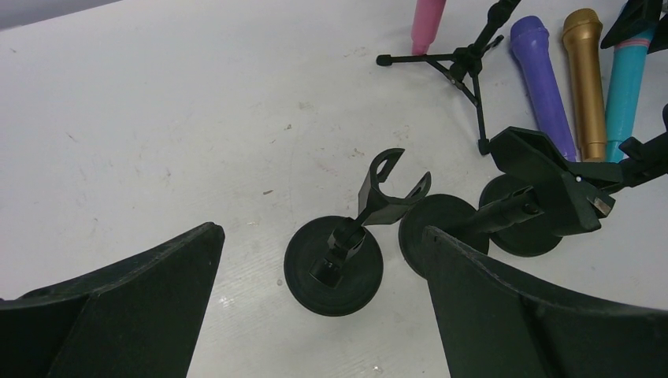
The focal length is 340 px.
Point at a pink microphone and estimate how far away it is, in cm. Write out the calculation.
Location: (430, 27)
Endpoints: (412, 24), (437, 29)
Size in pixels = √((437 − 412)² + (29 − 24)²) = 25 px
Physical size ≈ 3.1 cm
Distance from the camera = focal length × physical size ÷ size in pixels = 340 × 3.1 ÷ 25 = 42.2 cm
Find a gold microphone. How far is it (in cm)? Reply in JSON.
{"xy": [583, 27], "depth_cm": 48.6}
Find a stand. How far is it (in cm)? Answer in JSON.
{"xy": [332, 264], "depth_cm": 25.9}
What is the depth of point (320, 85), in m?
0.473
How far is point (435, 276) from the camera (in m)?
0.128
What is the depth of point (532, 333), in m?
0.066
